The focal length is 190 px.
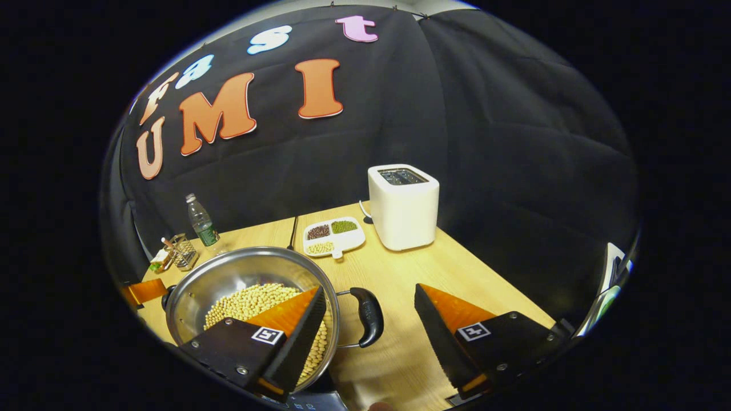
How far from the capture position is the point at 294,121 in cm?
53.9

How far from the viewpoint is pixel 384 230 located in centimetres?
37.3

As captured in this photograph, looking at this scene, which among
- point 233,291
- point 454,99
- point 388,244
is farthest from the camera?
point 454,99

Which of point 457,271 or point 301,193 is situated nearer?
point 457,271

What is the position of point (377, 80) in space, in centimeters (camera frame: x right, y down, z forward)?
(4.5, -57.5, 54.0)

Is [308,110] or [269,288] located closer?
[269,288]

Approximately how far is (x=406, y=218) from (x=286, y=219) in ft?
1.521

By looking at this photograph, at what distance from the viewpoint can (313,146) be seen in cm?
60.4

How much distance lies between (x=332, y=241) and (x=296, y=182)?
1.104ft

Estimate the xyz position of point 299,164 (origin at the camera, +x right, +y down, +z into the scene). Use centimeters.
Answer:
(-24.3, -18.9, 61.5)

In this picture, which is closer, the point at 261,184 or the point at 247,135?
the point at 247,135

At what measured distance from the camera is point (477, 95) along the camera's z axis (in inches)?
19.46

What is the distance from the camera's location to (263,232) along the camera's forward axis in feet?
1.796

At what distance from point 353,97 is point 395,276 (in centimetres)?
66.7

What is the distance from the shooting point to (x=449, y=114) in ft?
2.125

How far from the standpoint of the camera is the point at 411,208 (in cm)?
32.5

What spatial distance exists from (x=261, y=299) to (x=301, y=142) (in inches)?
22.38

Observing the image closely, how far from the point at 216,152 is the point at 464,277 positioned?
85.9 centimetres

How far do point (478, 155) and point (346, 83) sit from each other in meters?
0.615

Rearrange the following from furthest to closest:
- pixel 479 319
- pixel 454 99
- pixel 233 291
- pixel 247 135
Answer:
pixel 454 99
pixel 247 135
pixel 233 291
pixel 479 319

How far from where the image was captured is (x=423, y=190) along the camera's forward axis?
0.311m

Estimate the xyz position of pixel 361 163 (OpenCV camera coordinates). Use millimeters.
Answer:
(-17, -204, 688)

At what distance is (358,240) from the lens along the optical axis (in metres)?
0.432
